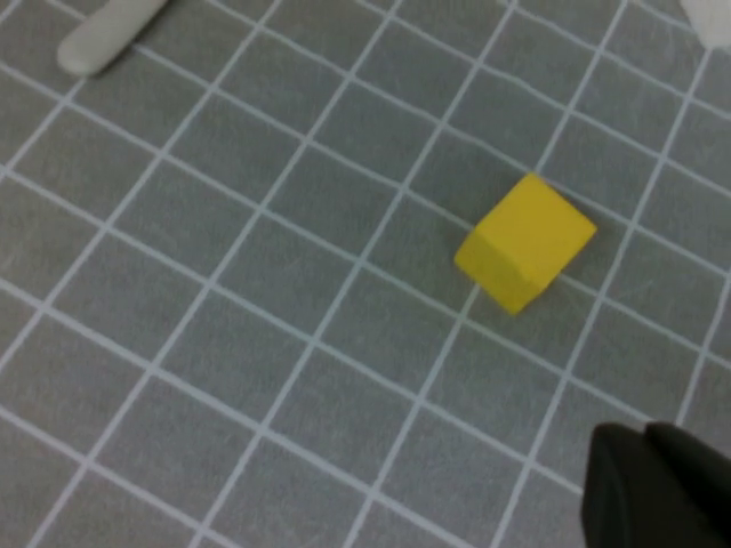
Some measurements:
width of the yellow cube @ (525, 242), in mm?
approximately 49 mm
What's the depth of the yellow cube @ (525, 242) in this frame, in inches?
approximately 10.3 in
